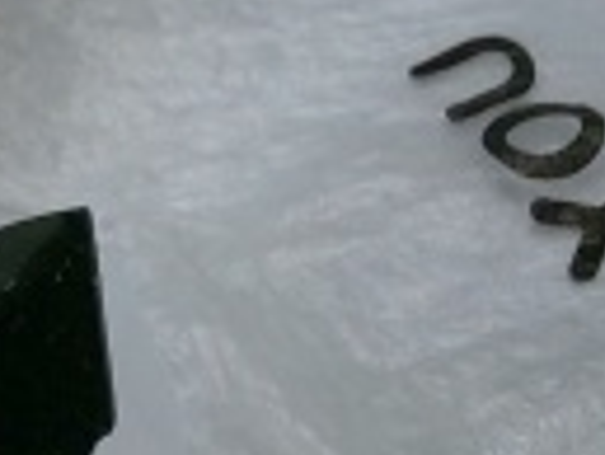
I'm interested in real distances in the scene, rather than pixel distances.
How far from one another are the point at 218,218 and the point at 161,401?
45 mm

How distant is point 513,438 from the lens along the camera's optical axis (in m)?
0.187

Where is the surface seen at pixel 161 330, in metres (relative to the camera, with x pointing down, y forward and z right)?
(0.021, 0.213, -0.028)

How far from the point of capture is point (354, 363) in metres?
0.202

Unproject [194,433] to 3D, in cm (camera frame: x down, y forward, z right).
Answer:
(3.9, 19.7, -2.0)

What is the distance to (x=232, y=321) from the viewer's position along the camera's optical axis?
0.695 ft

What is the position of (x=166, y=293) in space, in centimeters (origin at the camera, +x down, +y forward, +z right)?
(1.4, 21.9, -2.8)

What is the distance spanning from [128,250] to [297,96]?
0.056 m

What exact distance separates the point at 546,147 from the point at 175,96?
0.298 ft

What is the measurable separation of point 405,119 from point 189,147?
2.00 inches

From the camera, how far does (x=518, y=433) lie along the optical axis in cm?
18.8

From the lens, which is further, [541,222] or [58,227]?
[541,222]

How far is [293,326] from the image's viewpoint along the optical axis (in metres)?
0.209

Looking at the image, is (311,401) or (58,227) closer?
(58,227)

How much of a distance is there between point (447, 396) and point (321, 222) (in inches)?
1.99

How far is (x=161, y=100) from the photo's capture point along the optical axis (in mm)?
254

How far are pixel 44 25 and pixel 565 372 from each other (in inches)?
6.49

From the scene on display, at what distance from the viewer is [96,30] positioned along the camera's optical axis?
0.896ft

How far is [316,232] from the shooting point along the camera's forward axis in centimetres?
22.3

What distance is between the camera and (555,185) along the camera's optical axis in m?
0.220
